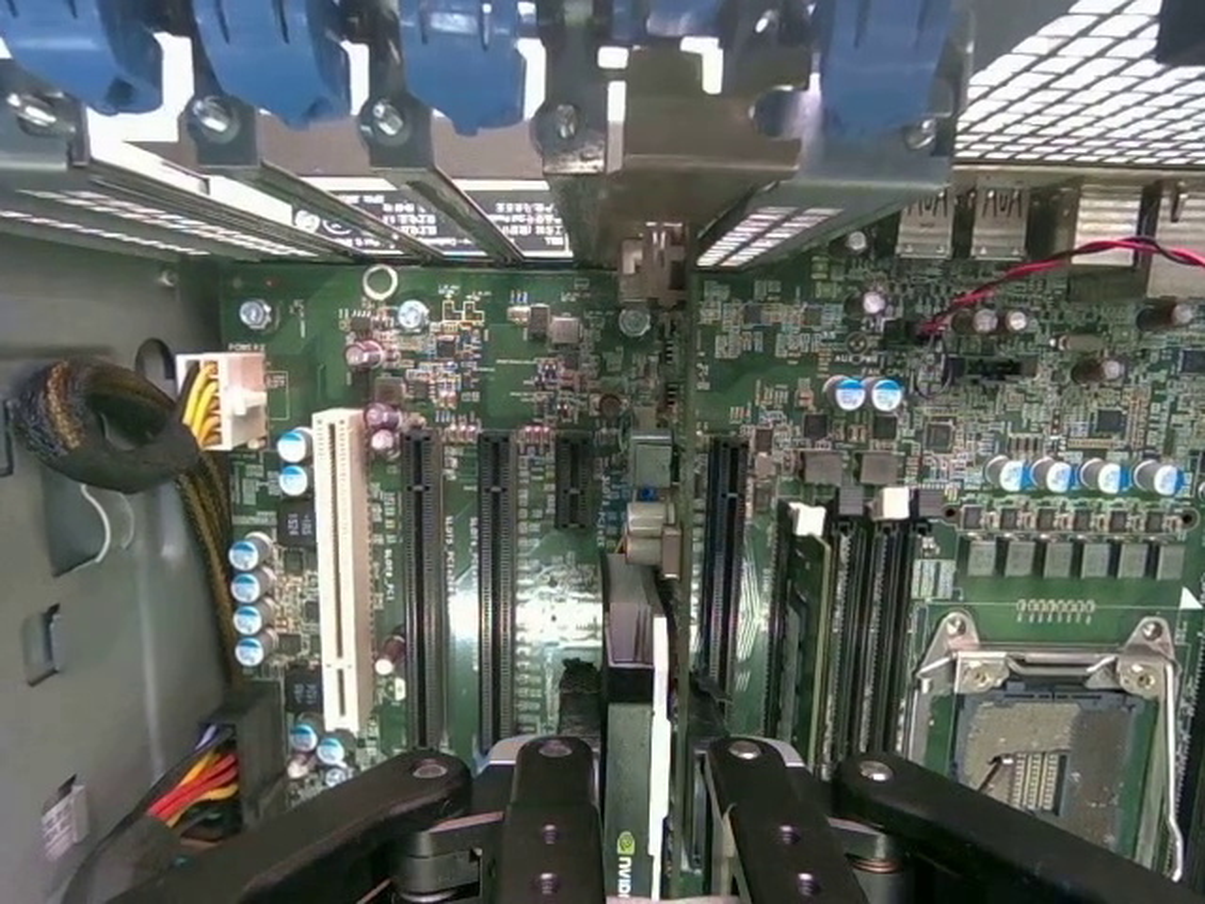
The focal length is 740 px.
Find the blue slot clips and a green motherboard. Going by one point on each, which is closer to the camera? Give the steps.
Blue slot clips: at (462, 57), depth ≈ 7.2 cm
Green motherboard: at (1055, 377), depth ≈ 19.7 cm
Comparison: 7.2 < 19.7
Closer to the camera: blue slot clips
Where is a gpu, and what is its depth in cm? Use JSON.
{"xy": [635, 695], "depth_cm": 12.9}
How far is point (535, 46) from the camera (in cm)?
7.9
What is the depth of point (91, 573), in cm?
16.0
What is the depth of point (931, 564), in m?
0.205
